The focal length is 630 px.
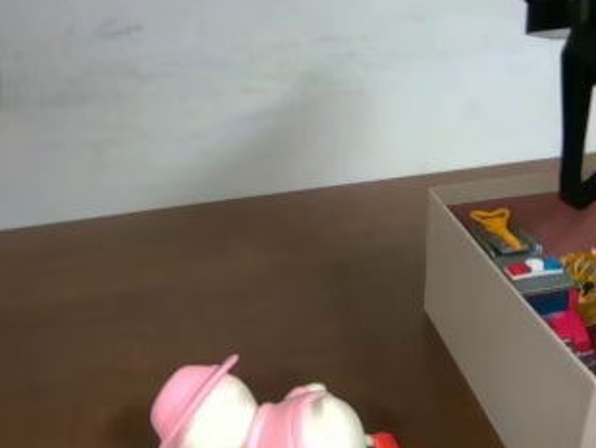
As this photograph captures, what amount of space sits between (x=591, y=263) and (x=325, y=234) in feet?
0.753

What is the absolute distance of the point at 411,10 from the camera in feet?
1.946

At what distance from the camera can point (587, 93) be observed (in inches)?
12.09

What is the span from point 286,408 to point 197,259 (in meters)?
0.254

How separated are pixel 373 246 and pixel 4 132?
348 mm

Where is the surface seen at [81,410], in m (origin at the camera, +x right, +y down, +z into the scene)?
(-0.128, 0.111, 0.368)

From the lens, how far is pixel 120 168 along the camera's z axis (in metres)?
0.607

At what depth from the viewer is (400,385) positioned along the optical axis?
368 mm

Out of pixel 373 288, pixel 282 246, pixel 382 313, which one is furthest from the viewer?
pixel 282 246

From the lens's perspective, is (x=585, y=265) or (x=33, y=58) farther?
(x=33, y=58)

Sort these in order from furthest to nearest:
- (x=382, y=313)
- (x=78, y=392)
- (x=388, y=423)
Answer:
(x=382, y=313), (x=78, y=392), (x=388, y=423)

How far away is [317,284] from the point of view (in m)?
0.480

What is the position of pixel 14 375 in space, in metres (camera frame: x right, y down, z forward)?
(-0.185, 0.099, 0.404)

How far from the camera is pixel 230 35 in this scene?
1.885 feet

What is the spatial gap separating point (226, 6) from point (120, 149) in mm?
164

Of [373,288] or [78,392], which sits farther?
[373,288]

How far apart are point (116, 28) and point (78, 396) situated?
32.8cm

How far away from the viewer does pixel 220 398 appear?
0.970 feet

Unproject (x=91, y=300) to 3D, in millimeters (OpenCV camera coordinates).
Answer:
(-159, 59, 483)

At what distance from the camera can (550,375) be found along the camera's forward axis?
10.20 inches

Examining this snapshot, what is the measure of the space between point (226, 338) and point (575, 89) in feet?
0.854

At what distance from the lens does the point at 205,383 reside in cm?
30.0

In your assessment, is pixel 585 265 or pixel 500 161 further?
pixel 500 161
